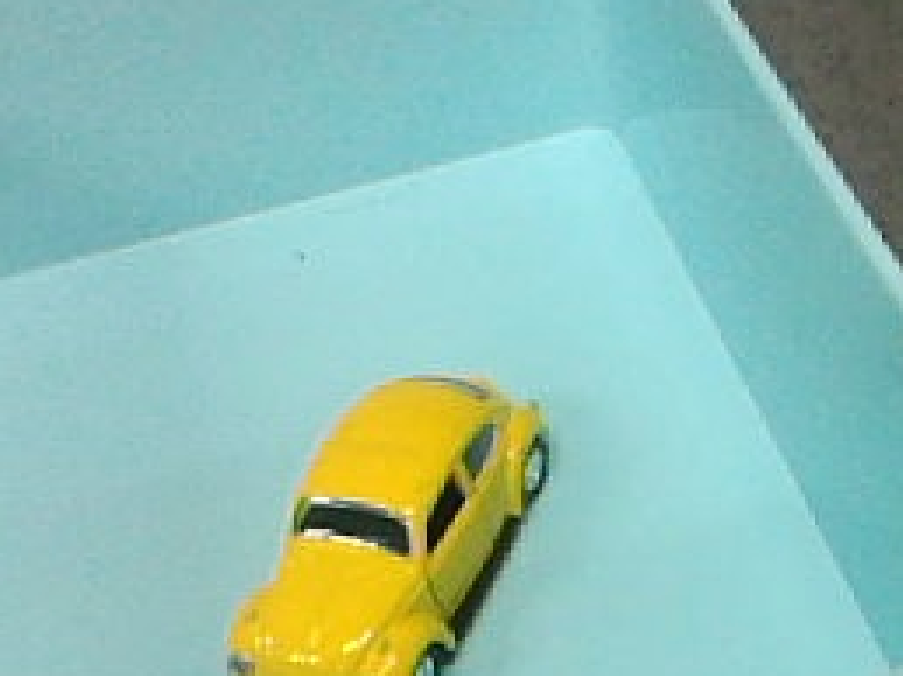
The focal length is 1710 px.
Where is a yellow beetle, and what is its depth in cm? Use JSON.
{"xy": [435, 460], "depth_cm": 39.2}
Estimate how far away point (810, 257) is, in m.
0.372
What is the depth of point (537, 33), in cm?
50.7
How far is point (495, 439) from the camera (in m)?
0.411
